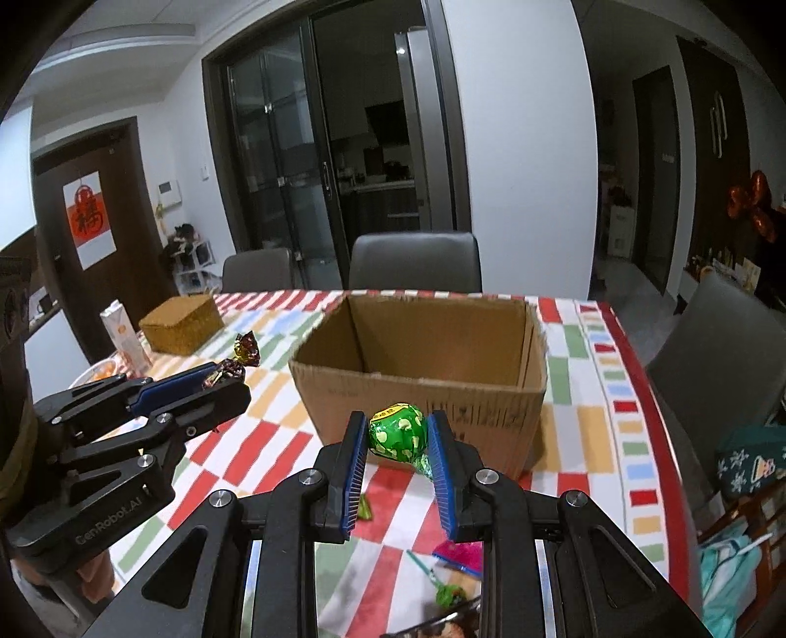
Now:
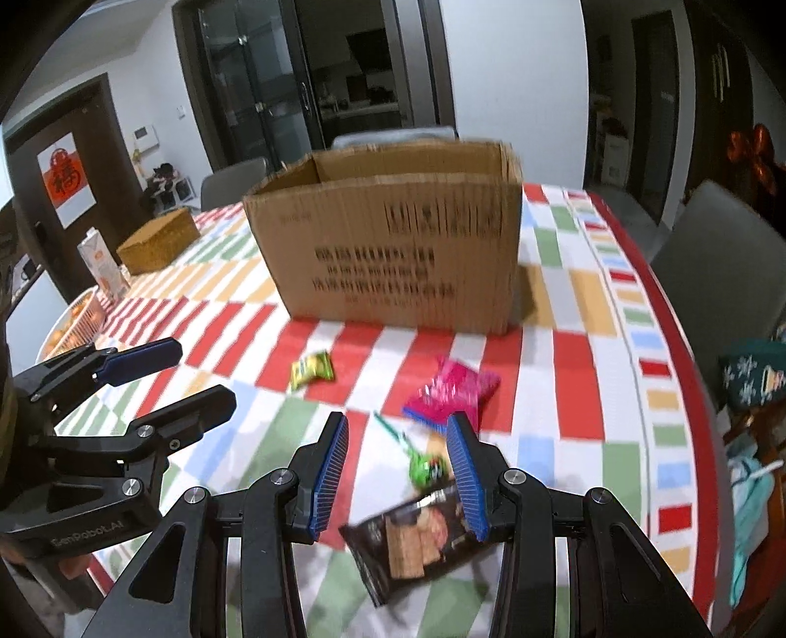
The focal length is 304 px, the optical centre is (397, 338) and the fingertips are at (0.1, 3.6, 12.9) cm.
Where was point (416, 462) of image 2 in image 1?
[442, 592]
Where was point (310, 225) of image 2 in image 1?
[356, 400]
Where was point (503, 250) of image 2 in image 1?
[523, 435]
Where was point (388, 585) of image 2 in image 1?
out of view
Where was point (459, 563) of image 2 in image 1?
out of view
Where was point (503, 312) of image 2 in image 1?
[518, 467]
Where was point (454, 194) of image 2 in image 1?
[488, 400]
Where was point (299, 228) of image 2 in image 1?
[345, 400]
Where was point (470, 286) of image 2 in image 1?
[493, 457]
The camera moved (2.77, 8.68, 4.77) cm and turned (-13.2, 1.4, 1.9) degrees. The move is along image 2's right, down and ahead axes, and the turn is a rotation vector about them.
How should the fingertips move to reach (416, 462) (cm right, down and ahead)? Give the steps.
Match in image 1: (442, 592)
Lens distortion: too large to triangulate
Depth by eye ≈ 18.7 cm
Right of the camera ≈ 1.2 cm
Down from the camera ≈ 8.1 cm
Offset = (right, down, depth) - fingertips = (1.2, 8.1, 18.7) - (0.1, 3.6, 12.9) = (1.1, 4.5, 5.8) cm
Between the fingers? no
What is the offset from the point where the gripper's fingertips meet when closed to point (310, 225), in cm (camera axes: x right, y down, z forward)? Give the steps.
Match in image 1: (356, 400)
Lens distortion: too large to triangulate
Depth by eye ≈ 22.8 cm
Right of the camera ≈ -7.1 cm
Down from the camera ≈ -9.2 cm
Offset = (right, down, depth) - fingertips = (-7.1, -9.2, 22.8) - (0.1, 3.6, 12.9) = (-7.2, -12.8, 9.9) cm
Between the fingers? no
